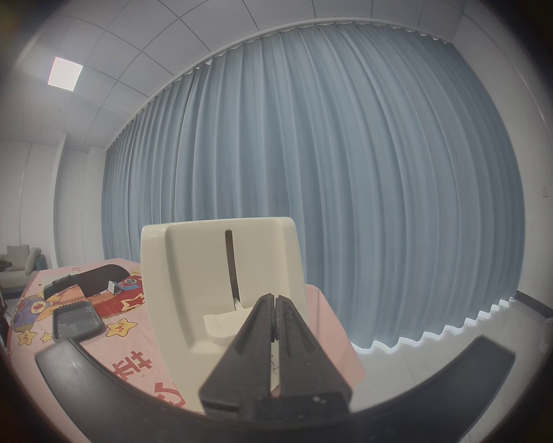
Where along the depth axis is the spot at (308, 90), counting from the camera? About 81 centimeters.
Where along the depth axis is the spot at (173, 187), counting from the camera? About 111 centimeters.
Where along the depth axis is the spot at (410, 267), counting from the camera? About 65 centimeters.
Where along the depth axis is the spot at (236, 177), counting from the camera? About 94 centimeters.
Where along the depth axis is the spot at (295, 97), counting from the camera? About 82 centimeters.
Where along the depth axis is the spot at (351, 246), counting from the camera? About 78 centimeters.
